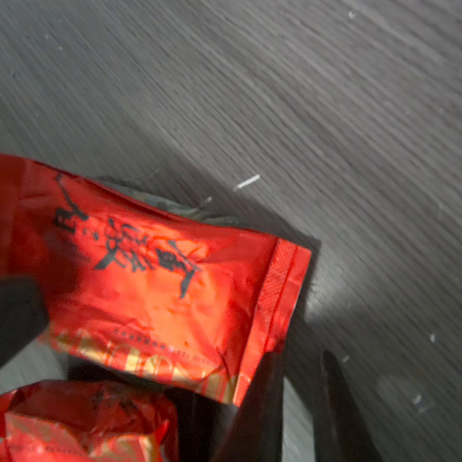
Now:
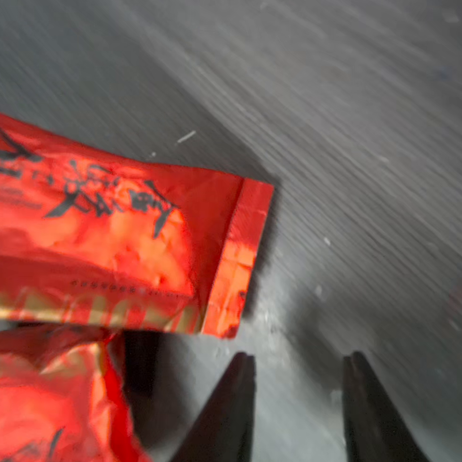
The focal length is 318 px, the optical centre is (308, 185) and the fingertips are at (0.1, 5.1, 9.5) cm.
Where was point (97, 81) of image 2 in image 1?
[145, 106]
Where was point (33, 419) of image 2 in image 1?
out of view
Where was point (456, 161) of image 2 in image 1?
out of view
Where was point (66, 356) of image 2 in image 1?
[115, 443]
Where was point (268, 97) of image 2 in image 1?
[355, 138]
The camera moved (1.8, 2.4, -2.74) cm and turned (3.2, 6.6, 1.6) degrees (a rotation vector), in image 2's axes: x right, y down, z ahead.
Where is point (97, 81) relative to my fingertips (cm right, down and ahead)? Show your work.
In image 1: (145, 106)
Lens distortion: small
Corrected for the turn = (145, 106) rotated by (-3.2, -6.6, -1.6) degrees = (96, 125)
Parallax in y = 125 - 81 = 44 px
Pixels from centre = 125 - 185 = -60 px
Depth = (focal length · move down - pixels from centre · move ahead) / parallax = (318 · 2.4 - (-60) · (-2.74)) / 44 = (763.2 - 164.4) / 44 = 598.8 / 44 = 13.6 cm
Right of the camera ≈ -9.0 cm
Down from the camera ≈ -4.2 cm
From the fingertips = (right, down, depth) - fingertips = (-9.0, -4.2, 13.6) - (0.1, 5.1, 9.5) = (-9.1, -9.3, 4.1) cm
Between the fingers? no
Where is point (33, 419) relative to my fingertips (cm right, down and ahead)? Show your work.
In image 1: out of view, so can't triangulate
Estimated depth ≈ 11.4 cm
Right of the camera ≈ -9.9 cm
Down from the camera ≈ 7.9 cm
From the fingertips = (right, down, depth) - fingertips = (-9.9, 7.9, 11.4) - (0.1, 5.1, 9.5) = (-10.0, 2.8, 1.9) cm
Between the fingers? no
